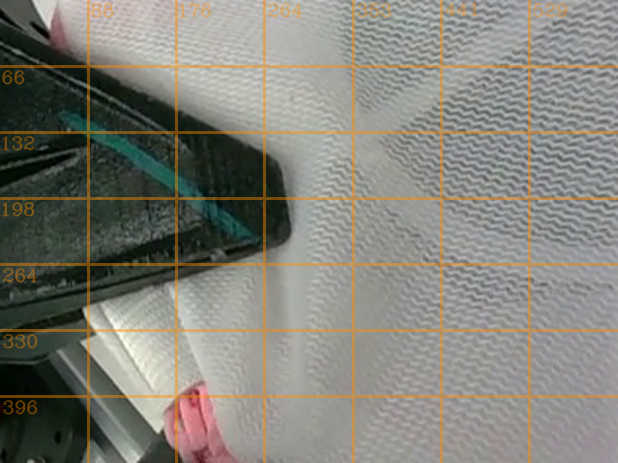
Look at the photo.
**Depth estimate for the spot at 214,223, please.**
Estimated at 10.5cm.

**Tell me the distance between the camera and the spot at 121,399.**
I'd say 33.0cm.

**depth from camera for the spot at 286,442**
Close to 10.1cm.

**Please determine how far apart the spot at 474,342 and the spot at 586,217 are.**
About 1.9cm apart.

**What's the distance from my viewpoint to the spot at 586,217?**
Approximately 9.2cm.

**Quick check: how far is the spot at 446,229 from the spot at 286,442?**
Just about 3.5cm.

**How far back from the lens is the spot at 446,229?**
9.9cm or so.

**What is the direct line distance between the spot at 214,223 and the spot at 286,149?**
Around 1.4cm.

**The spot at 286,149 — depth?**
Depth: 10.7cm.

